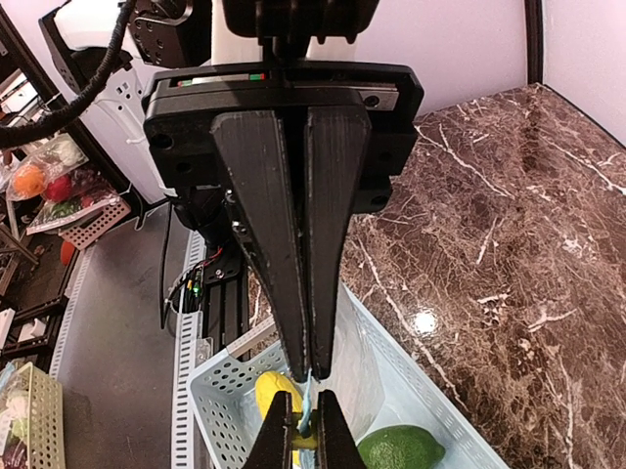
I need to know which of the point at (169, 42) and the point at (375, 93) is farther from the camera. The point at (169, 42)
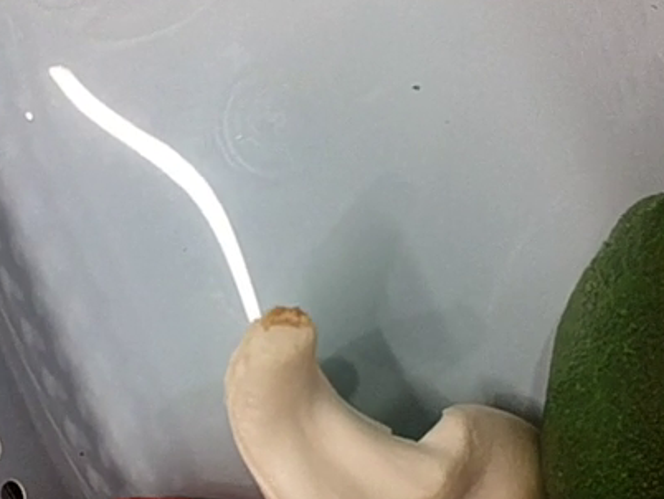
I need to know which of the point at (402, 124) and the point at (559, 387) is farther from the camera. The point at (402, 124)
